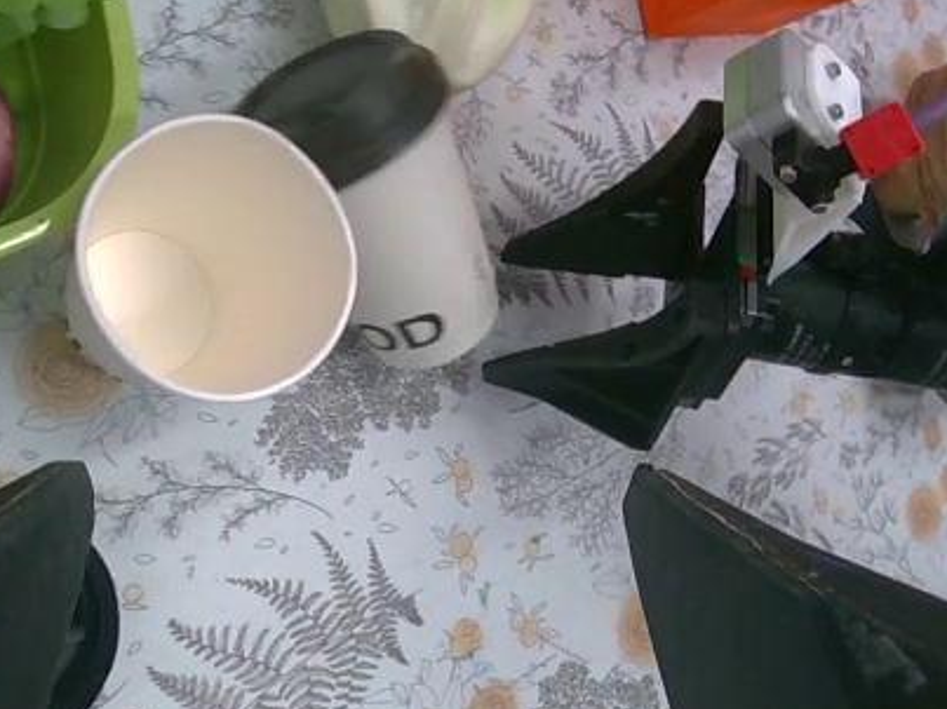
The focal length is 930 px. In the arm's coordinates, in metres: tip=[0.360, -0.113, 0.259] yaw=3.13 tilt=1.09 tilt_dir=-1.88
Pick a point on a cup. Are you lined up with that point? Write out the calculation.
Cup: at (363, 102)
Where the gripper would land if lowered straight down: (65, 495)
Offset right in the picture ≈ 0.069 m
Offset up in the picture ≈ 0.131 m
Picture right, in the arm's axes = (cos(yaw), sin(yaw)) = (cos(3.13), sin(3.13)) = (-1.000, 0.012)
Picture up, in the arm's axes = (-sin(yaw), cos(yaw)) = (-0.012, -1.000)
Move = offset right · picture right + offset up · picture up = 0.069 · (-1.000, 0.012) + 0.131 · (-0.012, -1.000) = (-0.071, -0.130) m
Goal = tip + move = (0.360, -0.113) + (-0.071, -0.130) = (0.289, -0.243) m
Length of the move = √((-0.071)² + (-0.130)²) = 0.148 m
Lined up (within 0.02 m)? 0.148 ≥ 0.02, so no
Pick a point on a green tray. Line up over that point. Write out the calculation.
Green tray: at (69, 83)
Where the gripper would land if lowered straight down: (65, 495)
Offset right in the picture ≈ -0.016 m
Offset up in the picture ≈ 0.144 m
Picture right, in the arm's axes = (cos(yaw), sin(yaw)) = (cos(3.13), sin(3.13)) = (-1.000, 0.012)
Picture up, in the arm's axes = (-sin(yaw), cos(yaw)) = (-0.012, -1.000)
Move = offset right · picture right + offset up · picture up = -0.016 · (-1.000, 0.012) + 0.144 · (-0.012, -1.000) = (0.014, -0.144) m
Goal = tip + move = (0.360, -0.113) + (0.014, -0.144) = (0.374, -0.257) m
Length of the move = √(0.014² + (-0.144)²) = 0.145 m
Lined up before the move (within 0.02 m)? 0.145 ≥ 0.02, so no
